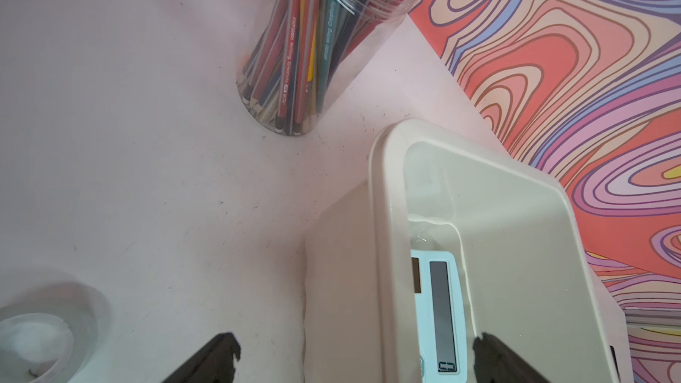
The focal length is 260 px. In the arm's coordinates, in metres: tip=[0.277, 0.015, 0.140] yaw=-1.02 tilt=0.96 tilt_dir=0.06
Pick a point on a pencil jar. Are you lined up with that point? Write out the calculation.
Pencil jar: at (327, 22)
Where the gripper would land if lowered straight down: (259, 325)
Offset right in the picture ≈ -0.010 m (measured parallel to the ground, though from here the point appears right of the landing spot)
Offset up in the picture ≈ 0.166 m
Picture right, in the arm's axes = (cos(yaw), sin(yaw)) = (cos(-1.02), sin(-1.02)) = (0.523, -0.852)
Picture up, in the arm's axes = (-sin(yaw), cos(yaw)) = (0.852, 0.523)
Move = offset right · picture right + offset up · picture up = -0.010 · (0.523, -0.852) + 0.166 · (0.852, 0.523) = (0.136, 0.095) m
Goal = tip + move = (0.277, 0.015) + (0.136, 0.095) = (0.413, 0.110) m
Length of the move = √(0.136² + 0.095²) = 0.166 m
Lined up (within 0.02 m)? 0.166 ≥ 0.02, so no
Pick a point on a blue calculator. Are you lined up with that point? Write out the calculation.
Blue calculator: at (439, 296)
Where the gripper would land if lowered straight down: (259, 325)
Offset right in the picture ≈ 0.148 m
Offset up in the picture ≈ 0.019 m
Picture right, in the arm's axes = (cos(yaw), sin(yaw)) = (cos(-1.02), sin(-1.02)) = (0.523, -0.852)
Picture up, in the arm's axes = (-sin(yaw), cos(yaw)) = (0.852, 0.523)
Move = offset right · picture right + offset up · picture up = 0.148 · (0.523, -0.852) + 0.019 · (0.852, 0.523) = (0.094, -0.116) m
Goal = tip + move = (0.277, 0.015) + (0.094, -0.116) = (0.371, -0.101) m
Length of the move = √(0.094² + (-0.116)²) = 0.149 m
Lined up (within 0.02 m)? 0.149 ≥ 0.02, so no
